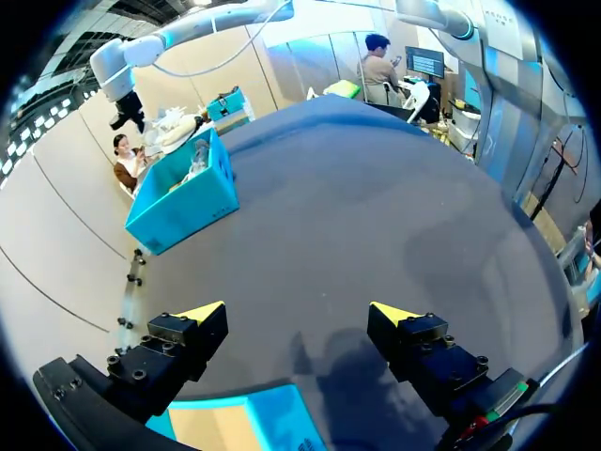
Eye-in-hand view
(1) How far does the spot at pixel <386, 148> lie from the point of view of this shot in cm? Answer in JSON.
Solution: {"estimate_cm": 49.3}
(2) what is distance of the spot at pixel <357, 137> to the camera
(in cm) Answer in JSON.
Solution: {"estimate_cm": 56.0}
(3) How much is the distance from the spot at pixel <179, 139> to the spot at pixel <320, 396> in cm? Answer in JSON.
Solution: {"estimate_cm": 60.7}
